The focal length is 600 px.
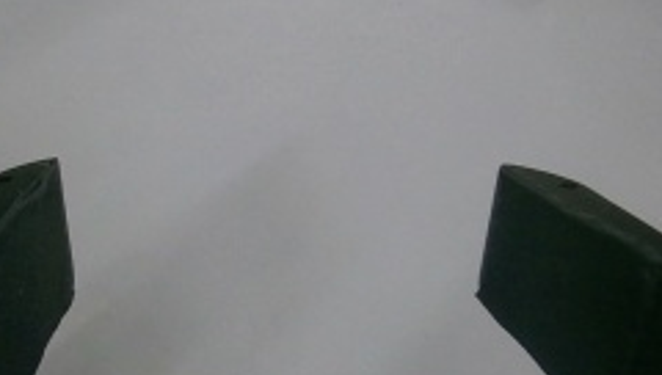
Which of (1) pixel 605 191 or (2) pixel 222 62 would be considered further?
(1) pixel 605 191

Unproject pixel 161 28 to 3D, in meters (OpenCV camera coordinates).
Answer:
(-0.052, -0.048, 0.178)

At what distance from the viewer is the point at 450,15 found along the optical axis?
23.3 cm

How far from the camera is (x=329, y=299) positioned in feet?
0.519

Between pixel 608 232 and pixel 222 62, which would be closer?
pixel 608 232

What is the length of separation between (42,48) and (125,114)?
0.030 m

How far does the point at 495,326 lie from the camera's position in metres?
0.175

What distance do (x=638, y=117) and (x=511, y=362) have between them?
125mm

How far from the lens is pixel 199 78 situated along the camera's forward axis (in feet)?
0.575

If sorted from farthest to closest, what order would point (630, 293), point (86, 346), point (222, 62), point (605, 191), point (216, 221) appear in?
point (605, 191) → point (222, 62) → point (216, 221) → point (86, 346) → point (630, 293)

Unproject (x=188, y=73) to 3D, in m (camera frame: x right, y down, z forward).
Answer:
(-0.042, -0.034, 0.174)

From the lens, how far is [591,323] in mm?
90

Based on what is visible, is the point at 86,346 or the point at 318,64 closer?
the point at 86,346

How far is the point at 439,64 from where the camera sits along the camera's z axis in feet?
0.716

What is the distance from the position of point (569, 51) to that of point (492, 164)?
7.5 centimetres

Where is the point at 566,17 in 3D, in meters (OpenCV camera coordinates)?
(0.092, -0.067, 0.259)

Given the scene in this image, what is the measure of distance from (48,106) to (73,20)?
0.031 metres

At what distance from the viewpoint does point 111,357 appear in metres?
0.129

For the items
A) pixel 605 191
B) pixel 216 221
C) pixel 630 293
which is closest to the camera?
pixel 630 293

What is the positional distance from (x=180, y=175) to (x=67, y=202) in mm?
31

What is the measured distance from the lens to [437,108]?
20.7 cm

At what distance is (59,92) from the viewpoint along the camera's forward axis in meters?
0.154

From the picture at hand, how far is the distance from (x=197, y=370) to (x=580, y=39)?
203mm
